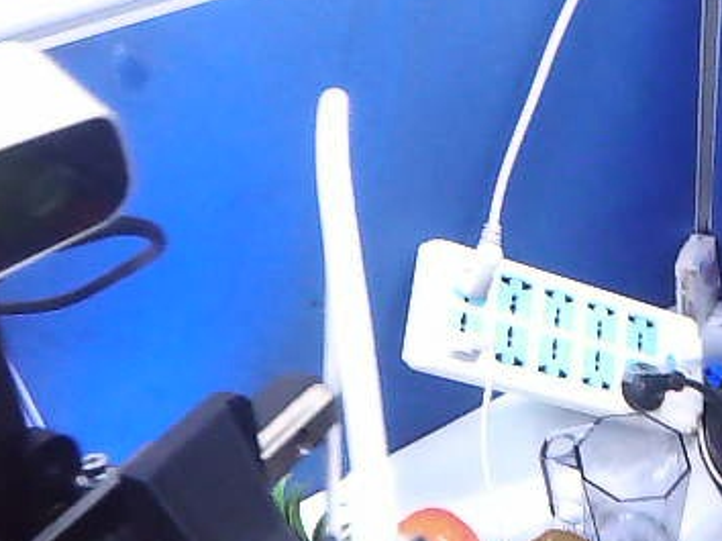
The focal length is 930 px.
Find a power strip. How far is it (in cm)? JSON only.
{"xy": [557, 337], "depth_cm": 73.1}
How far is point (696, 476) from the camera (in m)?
0.757
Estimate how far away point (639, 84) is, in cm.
76.8
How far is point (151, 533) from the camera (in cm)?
15.9
